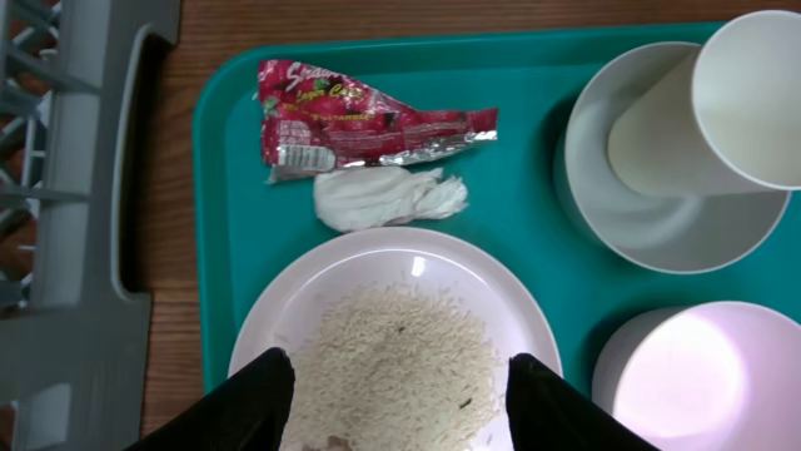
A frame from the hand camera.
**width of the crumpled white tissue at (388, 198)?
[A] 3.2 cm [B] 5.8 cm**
[A] 3.2 cm

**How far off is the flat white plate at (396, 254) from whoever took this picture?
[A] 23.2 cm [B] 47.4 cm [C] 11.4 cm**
[A] 23.2 cm

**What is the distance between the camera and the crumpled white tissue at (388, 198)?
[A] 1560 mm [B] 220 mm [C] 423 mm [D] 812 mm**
[B] 220 mm

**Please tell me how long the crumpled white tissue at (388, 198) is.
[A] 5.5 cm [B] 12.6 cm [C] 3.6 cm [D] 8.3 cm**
[D] 8.3 cm

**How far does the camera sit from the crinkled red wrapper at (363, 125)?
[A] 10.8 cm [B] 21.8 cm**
[B] 21.8 cm

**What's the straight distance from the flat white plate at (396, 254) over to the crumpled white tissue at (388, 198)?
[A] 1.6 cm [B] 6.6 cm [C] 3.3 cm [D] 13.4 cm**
[C] 3.3 cm

